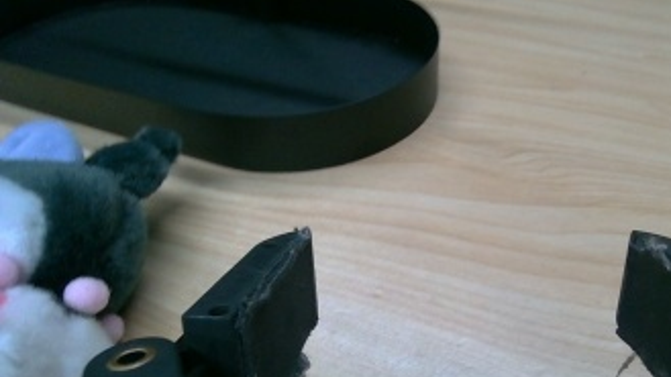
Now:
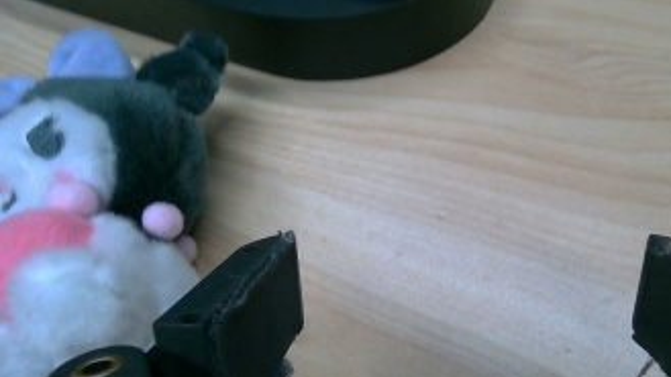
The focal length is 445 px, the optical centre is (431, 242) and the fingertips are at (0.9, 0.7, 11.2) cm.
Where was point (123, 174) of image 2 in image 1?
[50, 248]
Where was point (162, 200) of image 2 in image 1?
[89, 275]
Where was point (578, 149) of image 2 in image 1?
[508, 232]
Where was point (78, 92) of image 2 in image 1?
[18, 172]
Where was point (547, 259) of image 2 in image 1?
[479, 334]
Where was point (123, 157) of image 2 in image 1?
[53, 232]
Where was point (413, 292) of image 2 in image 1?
[344, 369]
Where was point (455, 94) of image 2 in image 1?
[396, 185]
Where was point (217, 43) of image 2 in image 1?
[171, 136]
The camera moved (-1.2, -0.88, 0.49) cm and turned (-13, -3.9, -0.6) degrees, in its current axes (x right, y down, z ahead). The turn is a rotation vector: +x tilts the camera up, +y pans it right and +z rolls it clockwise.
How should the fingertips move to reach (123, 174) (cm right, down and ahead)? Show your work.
In image 1: (50, 248)
Lens distortion: small
With the camera's turn undone = (50, 248) rotated by (13, 3.9, 0.6) degrees = (92, 144)
Parallax in x = 92 − 123 = -31 px
Pixels from centre = 92 − 431 = -339 px
Depth = (focal length × move right − pixels from centre × move ahead) / parallax = (445 × (-1.2) − (-339) × 0.49) / (-31) = (-534 − (-166.11)) / (-31) = -367.89 / (-31) = 11.9 cm
Right of the camera = (x − centre x) × depth / focal length = (123 − 431) × 11.9 / 445 = -8.2 cm
Down from the camera = (y − centre y) × depth / focal length = (174 − 242) × 11.9 / 445 = -1.8 cm
Offset = (right, down, depth) − fingertips = (-8.2, -1.8, 11.9) − (0.9, 0.7, 11.2) = (-9.1, -2.5, 0.7) cm
Between the fingers? no
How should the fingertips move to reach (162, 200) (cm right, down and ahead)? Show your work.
In image 1: (89, 275)
Lens distortion: small
With the camera's turn undone = (89, 275) rotated by (13, 3.9, 0.6) degrees = (132, 171)
Parallax in x = 132 − 162 = -30 px
Pixels from centre = 132 − 431 = -299 px
Depth = (focal length × move right − pixels from centre × move ahead) / parallax = (445 × (-1.2) − (-299) × 0.49) / (-30) = (-534 − (-146.51)) / (-30) = -387.49 / (-30) = 12.9 cm
Right of the camera = (x − centre x) × depth / focal length = (162 − 431) × 12.9 / 445 = -7.8 cm
Down from the camera = (y − centre y) × depth / focal length = (200 − 242) × 12.9 / 445 = -1.2 cm
Offset = (right, down, depth) − fingertips = (-7.8, -1.2, 12.9) − (0.9, 0.7, 11.2) = (-8.7, -1.9, 1.7) cm
Between the fingers? no
